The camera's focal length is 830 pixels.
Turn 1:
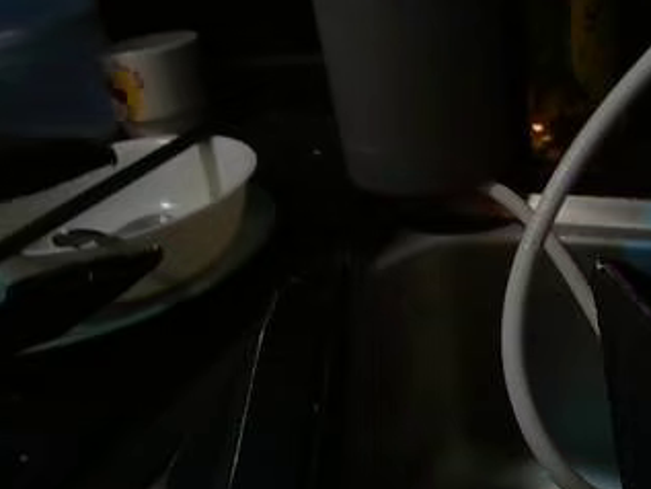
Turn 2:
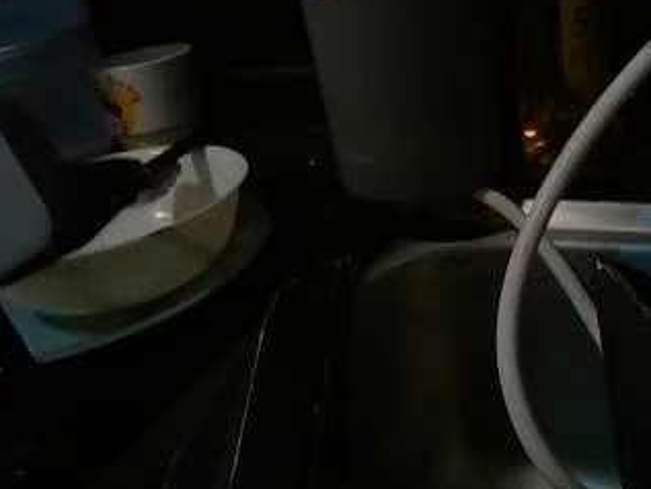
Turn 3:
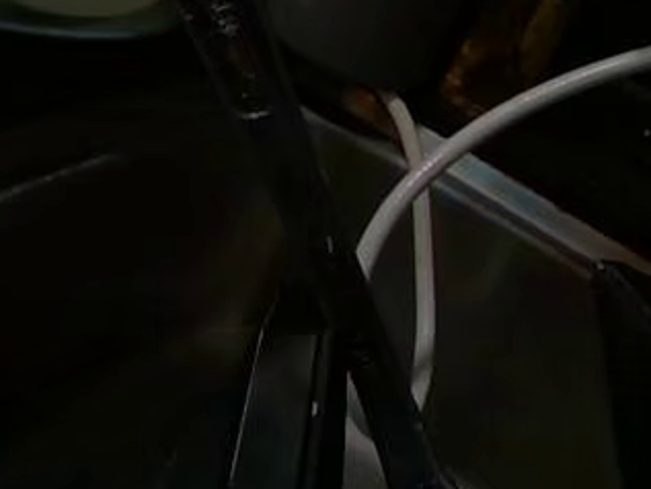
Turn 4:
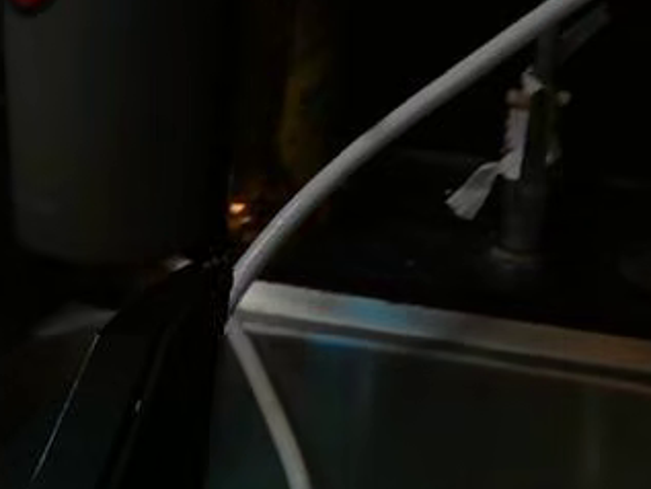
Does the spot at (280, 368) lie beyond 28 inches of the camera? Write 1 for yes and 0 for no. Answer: 0
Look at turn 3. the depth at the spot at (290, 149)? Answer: 3.4 inches
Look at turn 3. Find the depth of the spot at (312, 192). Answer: 3.5 inches
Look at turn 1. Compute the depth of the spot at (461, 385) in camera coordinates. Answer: 21.2 inches
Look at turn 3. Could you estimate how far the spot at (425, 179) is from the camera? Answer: 15.3 inches
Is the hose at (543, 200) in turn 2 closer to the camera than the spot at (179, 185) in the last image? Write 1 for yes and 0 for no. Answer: 1
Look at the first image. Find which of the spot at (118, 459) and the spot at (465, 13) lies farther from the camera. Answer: The spot at (465, 13)
